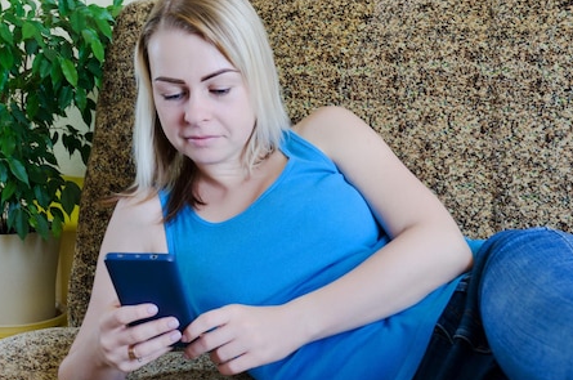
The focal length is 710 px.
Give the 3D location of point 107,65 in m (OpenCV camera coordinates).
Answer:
(-0.37, -0.26, 1.45)

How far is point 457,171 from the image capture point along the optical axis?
1159 mm

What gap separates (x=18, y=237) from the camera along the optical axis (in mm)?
1703

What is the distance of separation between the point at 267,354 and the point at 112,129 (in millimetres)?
715

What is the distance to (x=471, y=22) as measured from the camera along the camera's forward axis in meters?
1.18

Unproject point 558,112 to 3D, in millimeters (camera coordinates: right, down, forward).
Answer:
(416, -119, 1087)

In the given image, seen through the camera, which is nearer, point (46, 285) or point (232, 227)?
point (232, 227)

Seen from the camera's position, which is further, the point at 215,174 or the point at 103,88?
the point at 103,88

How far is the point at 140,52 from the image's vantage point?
109 centimetres

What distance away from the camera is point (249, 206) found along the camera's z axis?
1.06m

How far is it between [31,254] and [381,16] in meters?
1.05

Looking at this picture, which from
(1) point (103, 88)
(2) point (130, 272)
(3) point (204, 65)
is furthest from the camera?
(1) point (103, 88)

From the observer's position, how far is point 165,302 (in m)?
0.79

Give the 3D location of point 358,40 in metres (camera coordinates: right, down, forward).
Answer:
(0.13, -0.27, 1.26)

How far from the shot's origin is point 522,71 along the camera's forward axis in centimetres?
112

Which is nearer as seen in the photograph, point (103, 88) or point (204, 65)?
point (204, 65)

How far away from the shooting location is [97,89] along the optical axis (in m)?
1.86

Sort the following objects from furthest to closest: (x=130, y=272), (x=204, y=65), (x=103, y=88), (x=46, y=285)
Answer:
(x=46, y=285)
(x=103, y=88)
(x=204, y=65)
(x=130, y=272)

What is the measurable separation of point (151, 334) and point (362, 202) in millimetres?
404

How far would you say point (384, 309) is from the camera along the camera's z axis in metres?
0.93

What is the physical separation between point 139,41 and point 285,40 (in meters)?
0.31

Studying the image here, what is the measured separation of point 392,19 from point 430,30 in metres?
0.08

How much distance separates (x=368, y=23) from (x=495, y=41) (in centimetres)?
23
